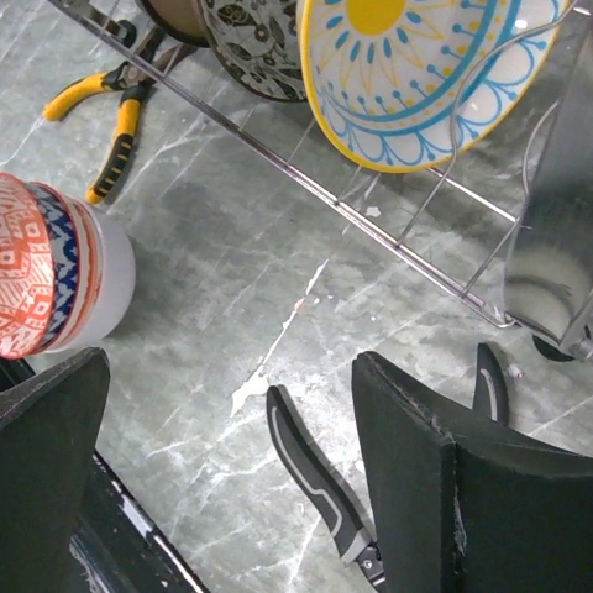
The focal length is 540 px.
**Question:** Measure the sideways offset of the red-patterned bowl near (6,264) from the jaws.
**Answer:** 17.2 cm left

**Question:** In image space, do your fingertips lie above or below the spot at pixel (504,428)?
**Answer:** above

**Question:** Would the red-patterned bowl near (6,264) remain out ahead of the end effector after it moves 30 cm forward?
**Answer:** no

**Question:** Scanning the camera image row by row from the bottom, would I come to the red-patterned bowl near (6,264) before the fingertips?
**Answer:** no

